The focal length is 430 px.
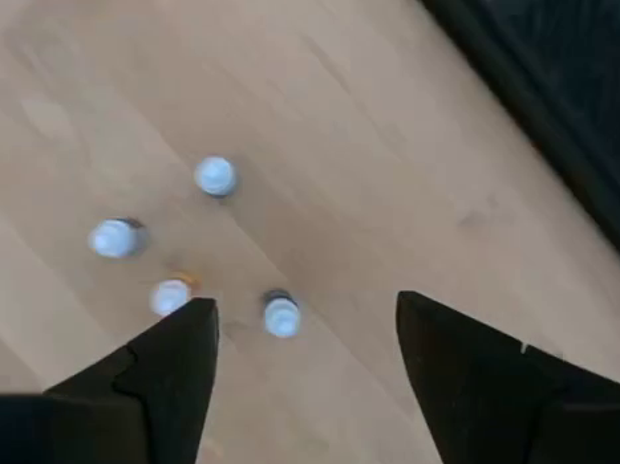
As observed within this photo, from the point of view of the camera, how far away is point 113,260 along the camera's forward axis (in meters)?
0.22

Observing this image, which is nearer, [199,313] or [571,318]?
[199,313]

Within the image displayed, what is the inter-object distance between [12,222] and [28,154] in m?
0.04

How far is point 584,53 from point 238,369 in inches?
9.95

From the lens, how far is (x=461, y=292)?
253 mm

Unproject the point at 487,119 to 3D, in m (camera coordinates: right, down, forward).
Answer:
(0.098, -0.062, 0.249)

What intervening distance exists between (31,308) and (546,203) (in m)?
0.29

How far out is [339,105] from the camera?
238 mm

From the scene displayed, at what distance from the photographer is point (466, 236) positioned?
0.827 ft

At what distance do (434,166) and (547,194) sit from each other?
66mm

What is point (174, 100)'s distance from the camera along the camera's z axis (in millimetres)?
225

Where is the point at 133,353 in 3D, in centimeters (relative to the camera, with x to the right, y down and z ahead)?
(-2.9, 2.0, 6.7)

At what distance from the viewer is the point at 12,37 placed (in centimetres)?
21.1

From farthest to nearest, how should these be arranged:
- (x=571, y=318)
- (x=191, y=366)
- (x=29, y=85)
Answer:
(x=571, y=318), (x=29, y=85), (x=191, y=366)

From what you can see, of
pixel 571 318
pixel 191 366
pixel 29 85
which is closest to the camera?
pixel 191 366

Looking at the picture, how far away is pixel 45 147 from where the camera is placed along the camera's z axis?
21.5 cm

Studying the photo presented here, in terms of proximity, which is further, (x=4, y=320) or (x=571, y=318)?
(x=571, y=318)

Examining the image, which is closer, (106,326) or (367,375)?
(106,326)

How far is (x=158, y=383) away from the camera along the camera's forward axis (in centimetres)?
6.0

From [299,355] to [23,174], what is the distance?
18.0 centimetres

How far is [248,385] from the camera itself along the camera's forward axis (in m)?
0.23

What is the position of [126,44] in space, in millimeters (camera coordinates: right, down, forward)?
(-98, -101, 220)

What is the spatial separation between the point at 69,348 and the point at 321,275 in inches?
5.68
